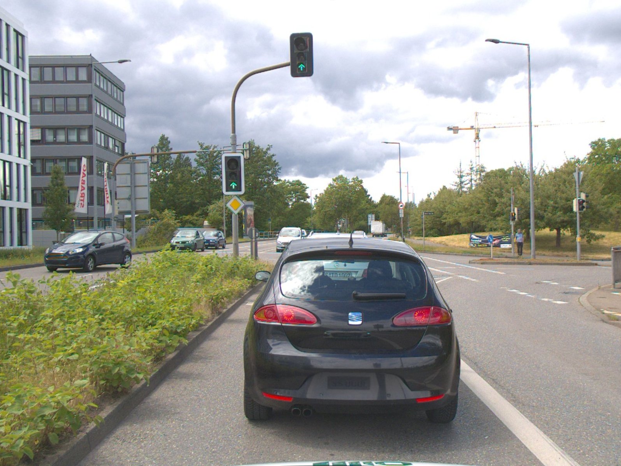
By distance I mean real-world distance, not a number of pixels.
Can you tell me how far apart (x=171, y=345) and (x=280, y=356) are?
244 cm

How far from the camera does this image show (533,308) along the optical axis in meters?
12.6

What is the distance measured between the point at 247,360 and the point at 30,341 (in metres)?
2.43

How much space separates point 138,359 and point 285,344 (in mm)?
2199

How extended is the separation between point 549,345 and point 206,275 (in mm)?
7540

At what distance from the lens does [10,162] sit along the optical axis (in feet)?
167

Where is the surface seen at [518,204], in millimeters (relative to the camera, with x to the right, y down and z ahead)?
(15104, -1996, 45114)

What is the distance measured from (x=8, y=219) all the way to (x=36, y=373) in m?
50.4

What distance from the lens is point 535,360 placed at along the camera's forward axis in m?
7.59

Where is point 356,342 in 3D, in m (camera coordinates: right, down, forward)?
(0.34, 0.76, 4.57)

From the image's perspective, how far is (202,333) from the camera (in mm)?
8544

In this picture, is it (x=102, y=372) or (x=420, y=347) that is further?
(x=102, y=372)

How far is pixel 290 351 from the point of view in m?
4.67

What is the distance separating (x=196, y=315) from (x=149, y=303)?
1.21m

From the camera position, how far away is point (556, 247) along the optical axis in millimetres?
47006

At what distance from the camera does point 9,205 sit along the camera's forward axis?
166ft

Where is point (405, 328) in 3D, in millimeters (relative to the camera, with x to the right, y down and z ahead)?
(685, 654, 4506)

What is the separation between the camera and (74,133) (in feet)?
240

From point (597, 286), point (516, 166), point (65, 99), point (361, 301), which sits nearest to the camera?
point (361, 301)

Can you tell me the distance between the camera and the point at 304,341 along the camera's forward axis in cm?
458

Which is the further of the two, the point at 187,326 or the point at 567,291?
the point at 567,291

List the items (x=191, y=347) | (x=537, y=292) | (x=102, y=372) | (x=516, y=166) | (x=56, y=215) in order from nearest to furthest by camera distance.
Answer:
1. (x=102, y=372)
2. (x=191, y=347)
3. (x=537, y=292)
4. (x=56, y=215)
5. (x=516, y=166)

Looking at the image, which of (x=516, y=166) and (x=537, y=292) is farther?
(x=516, y=166)
